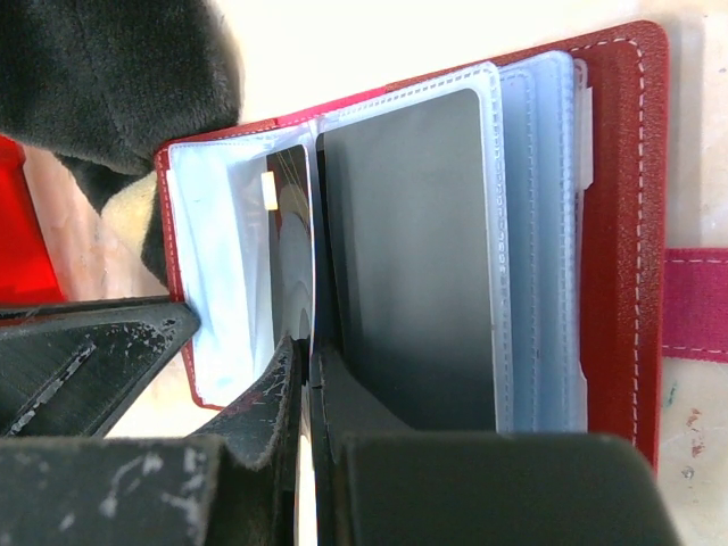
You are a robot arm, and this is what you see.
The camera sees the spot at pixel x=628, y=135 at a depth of 9.5 cm.
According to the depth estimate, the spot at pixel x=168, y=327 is 17.2 cm from the camera.
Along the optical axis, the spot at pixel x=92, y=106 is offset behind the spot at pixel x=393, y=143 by 4.1 cm.
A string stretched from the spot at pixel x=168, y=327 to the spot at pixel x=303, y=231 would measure 7.0 cm.
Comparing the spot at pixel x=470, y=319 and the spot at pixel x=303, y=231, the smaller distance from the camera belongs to the spot at pixel x=470, y=319.
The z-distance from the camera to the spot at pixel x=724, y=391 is 9.8 cm.
